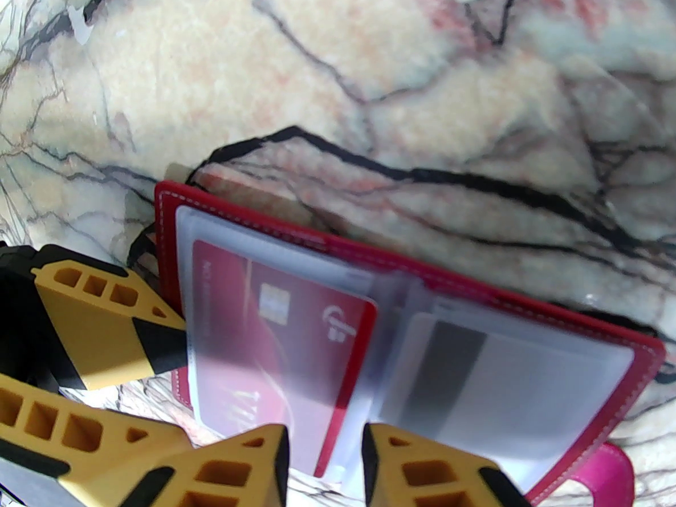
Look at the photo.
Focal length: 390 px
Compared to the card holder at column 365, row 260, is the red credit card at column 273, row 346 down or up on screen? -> Down
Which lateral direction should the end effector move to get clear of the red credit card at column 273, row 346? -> Right
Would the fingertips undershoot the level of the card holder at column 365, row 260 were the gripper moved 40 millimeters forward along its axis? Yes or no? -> No
